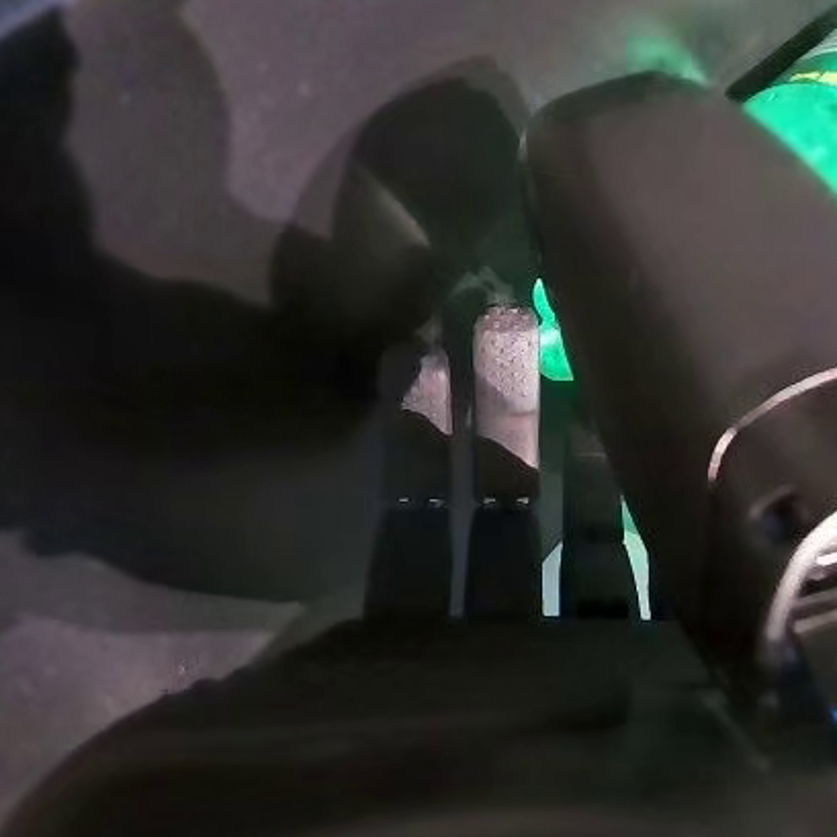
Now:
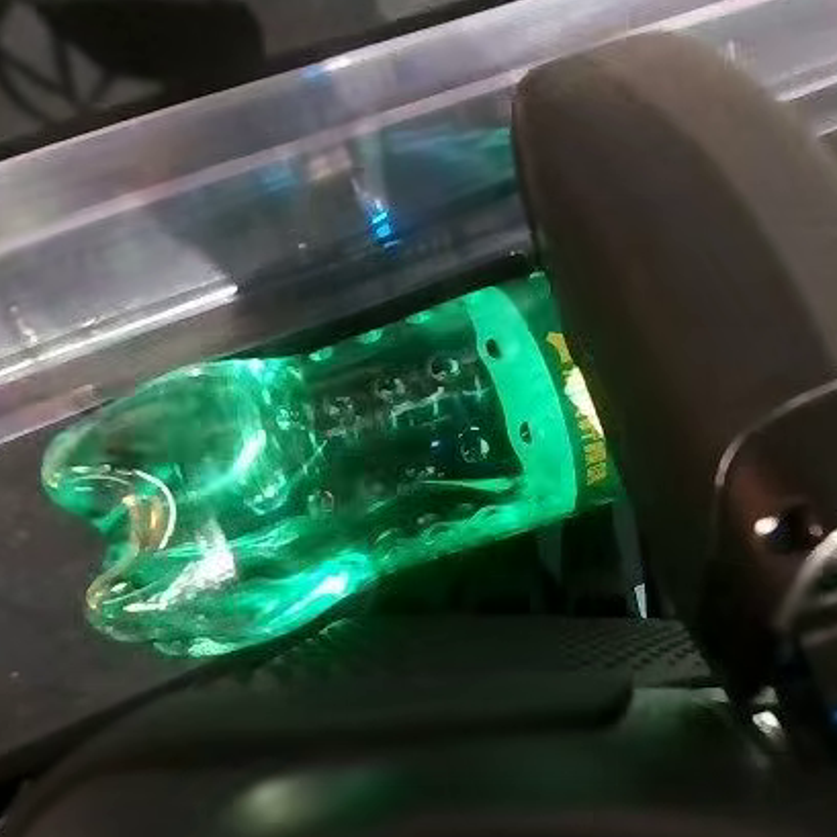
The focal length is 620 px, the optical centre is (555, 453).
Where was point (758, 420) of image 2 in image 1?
on the gripper
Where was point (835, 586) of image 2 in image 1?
on the gripper
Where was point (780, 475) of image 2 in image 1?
on the gripper
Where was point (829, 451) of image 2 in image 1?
on the gripper
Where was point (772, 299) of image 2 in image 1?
on the gripper
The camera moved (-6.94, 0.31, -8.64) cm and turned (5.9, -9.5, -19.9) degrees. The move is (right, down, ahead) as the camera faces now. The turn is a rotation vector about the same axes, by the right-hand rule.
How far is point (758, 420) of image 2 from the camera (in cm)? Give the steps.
In image 1: it moves with the camera, so can't triangulate
Depth by eye: about 5.4 cm
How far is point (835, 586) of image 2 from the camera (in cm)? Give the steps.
In image 1: it moves with the camera, so can't triangulate
Depth by eye: about 5.2 cm
